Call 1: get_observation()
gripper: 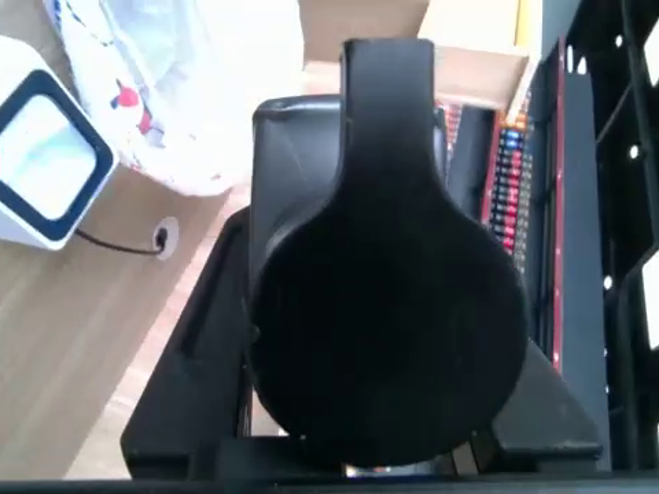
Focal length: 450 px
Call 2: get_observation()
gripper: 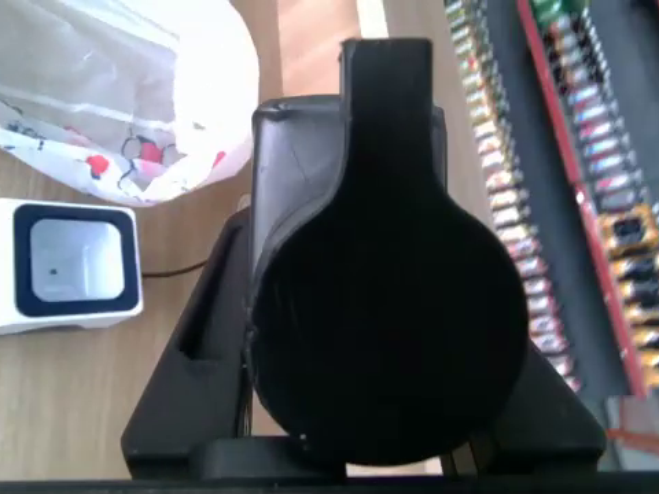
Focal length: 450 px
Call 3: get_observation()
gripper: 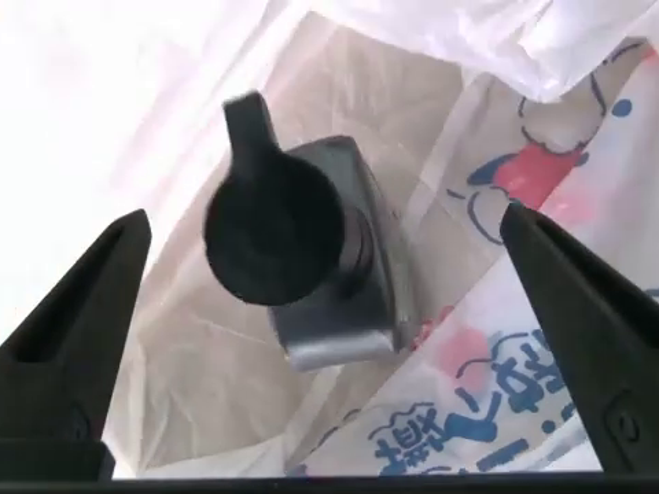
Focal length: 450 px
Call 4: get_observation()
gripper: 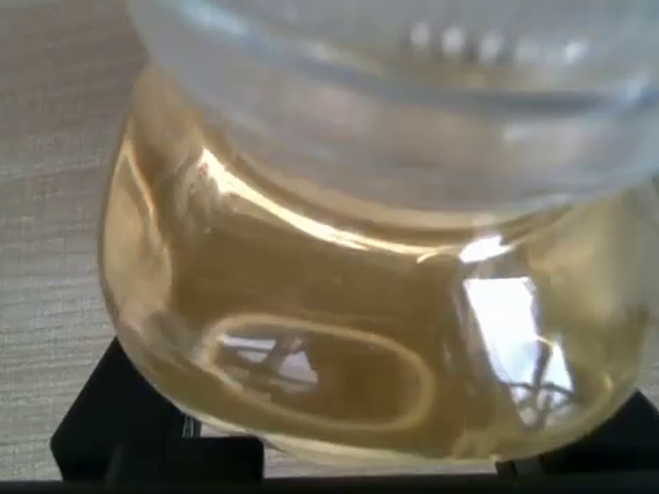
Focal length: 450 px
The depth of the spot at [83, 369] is 16.9 cm.
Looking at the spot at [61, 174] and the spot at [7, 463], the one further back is the spot at [61, 174].
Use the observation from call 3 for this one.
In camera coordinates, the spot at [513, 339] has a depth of 18.8 cm.
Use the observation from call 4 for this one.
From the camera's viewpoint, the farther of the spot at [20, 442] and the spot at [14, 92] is the spot at [14, 92].
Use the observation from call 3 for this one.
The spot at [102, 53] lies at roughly 12.6 cm from the camera.
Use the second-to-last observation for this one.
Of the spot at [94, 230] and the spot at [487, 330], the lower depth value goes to the spot at [94, 230].
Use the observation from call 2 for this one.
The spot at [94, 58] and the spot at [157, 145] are 10.4 cm apart.
